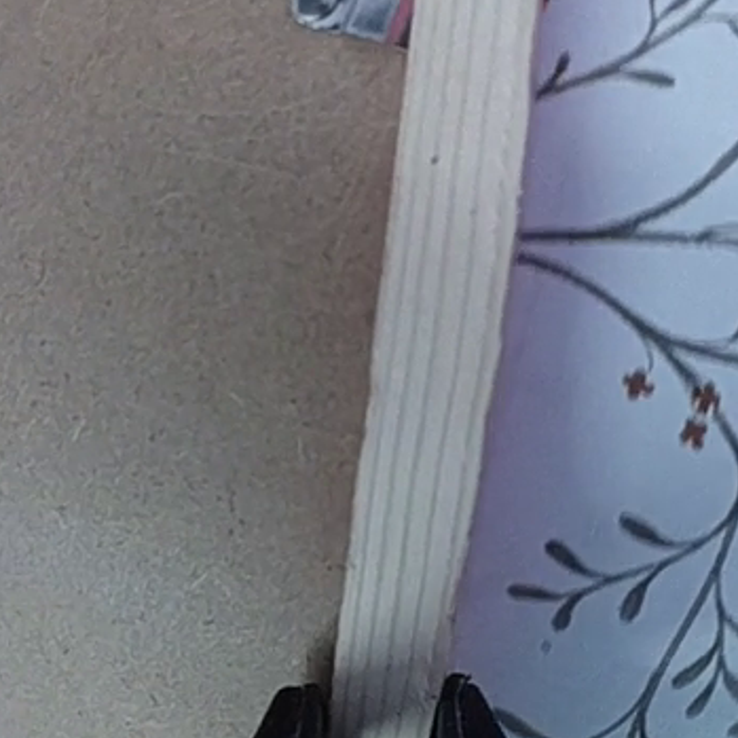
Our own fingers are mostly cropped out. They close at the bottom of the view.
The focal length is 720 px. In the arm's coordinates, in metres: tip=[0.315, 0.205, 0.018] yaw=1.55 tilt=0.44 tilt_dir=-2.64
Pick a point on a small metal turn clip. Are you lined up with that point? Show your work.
Small metal turn clip: at (369, 11)
Spot straight below the gripper: (391, 689)
Offset right in the image ≈ -0.001 m
Offset up in the image ≈ 0.099 m
Image right, in the arm's axes = (cos(yaw), sin(yaw)) = (cos(1.55), sin(1.55)) = (0.021, 1.000)
Image up, in the arm's axes = (-sin(yaw), cos(yaw)) = (-1.000, 0.021)
Move = offset right × image right + offset up × image up = -0.001 × (0.021, 1.000) + 0.099 × (-1.000, 0.021) = (-0.099, 0.001) m
Goal = tip + move = (0.315, 0.205) + (-0.099, 0.001) = (0.216, 0.206) m
Length of the move = √((-0.099)² + 0.001²) = 0.099 m
Lined up (within 0.02 m)? 0.099 ≥ 0.02, so no
